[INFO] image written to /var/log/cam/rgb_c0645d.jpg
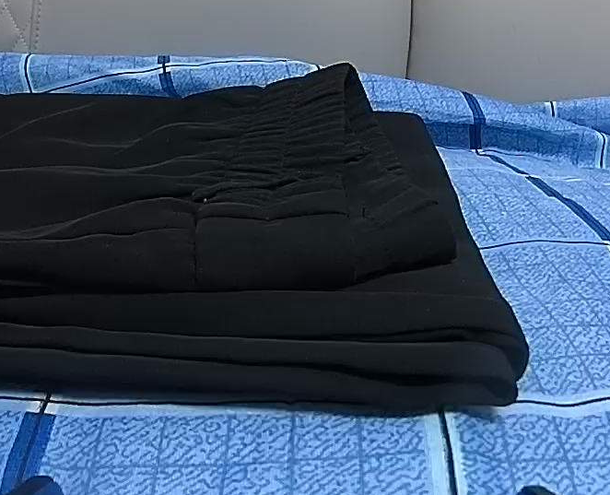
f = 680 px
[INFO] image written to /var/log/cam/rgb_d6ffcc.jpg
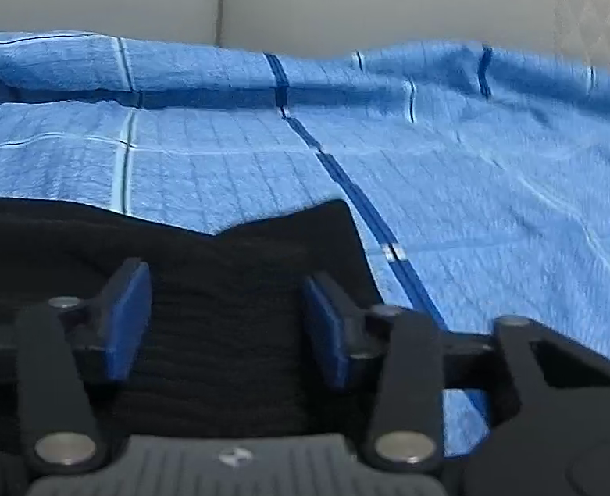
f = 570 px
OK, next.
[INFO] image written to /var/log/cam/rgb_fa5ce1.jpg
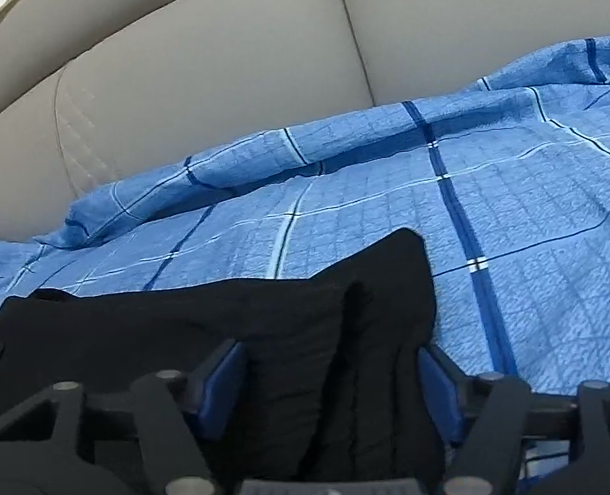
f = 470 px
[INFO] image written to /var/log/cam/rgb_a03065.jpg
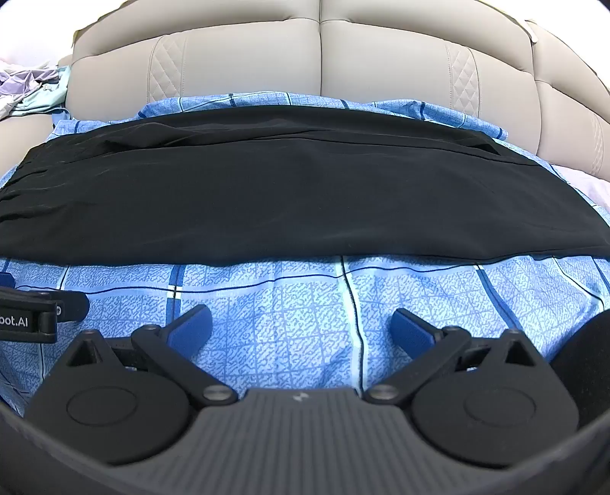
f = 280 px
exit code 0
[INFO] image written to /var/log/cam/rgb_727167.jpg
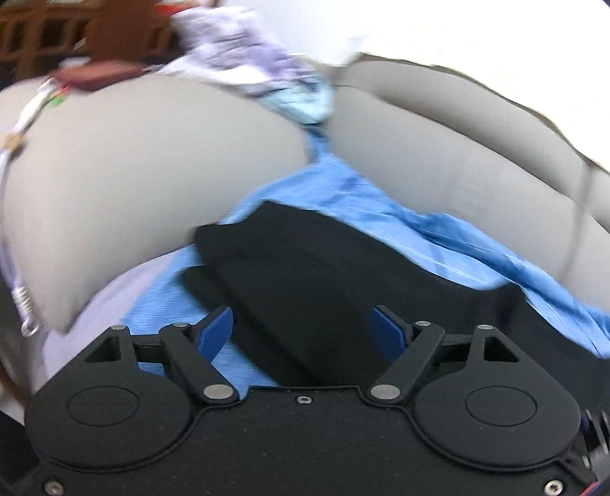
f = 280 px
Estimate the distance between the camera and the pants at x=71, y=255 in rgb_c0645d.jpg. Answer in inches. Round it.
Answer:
7 inches
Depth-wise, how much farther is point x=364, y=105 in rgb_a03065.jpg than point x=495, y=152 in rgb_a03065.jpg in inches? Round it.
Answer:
7 inches
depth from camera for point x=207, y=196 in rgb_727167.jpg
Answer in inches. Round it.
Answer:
13 inches
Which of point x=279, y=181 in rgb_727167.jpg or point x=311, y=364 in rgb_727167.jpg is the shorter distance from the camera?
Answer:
point x=311, y=364 in rgb_727167.jpg
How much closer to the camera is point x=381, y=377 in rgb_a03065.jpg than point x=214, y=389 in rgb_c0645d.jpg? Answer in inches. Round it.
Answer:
2 inches
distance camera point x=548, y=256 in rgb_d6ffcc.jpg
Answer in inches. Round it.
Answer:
9 inches
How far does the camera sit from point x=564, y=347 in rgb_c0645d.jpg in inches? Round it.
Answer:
8 inches
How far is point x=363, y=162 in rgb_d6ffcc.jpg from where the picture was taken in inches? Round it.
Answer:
12 inches
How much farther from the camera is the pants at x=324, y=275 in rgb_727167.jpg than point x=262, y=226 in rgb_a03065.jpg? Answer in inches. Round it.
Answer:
3 inches
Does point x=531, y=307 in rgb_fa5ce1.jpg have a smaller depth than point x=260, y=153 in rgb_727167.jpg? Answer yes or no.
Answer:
yes
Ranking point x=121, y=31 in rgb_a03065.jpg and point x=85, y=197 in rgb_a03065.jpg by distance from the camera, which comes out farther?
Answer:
point x=121, y=31 in rgb_a03065.jpg
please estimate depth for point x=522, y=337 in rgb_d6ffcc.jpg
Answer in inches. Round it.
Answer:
4 inches
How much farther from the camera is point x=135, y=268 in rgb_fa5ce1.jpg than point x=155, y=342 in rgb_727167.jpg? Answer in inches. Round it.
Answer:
11 inches
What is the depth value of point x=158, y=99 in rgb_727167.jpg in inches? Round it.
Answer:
12 inches
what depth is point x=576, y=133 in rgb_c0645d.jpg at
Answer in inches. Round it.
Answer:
19 inches
